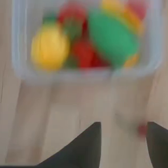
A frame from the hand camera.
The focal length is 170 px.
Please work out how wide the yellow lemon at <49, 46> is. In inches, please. About 1.7 inches
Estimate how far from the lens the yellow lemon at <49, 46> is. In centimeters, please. About 20.1 centimeters
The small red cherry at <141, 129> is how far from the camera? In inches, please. About 9.4 inches
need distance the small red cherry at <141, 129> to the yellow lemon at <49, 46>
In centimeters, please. About 15.8 centimeters
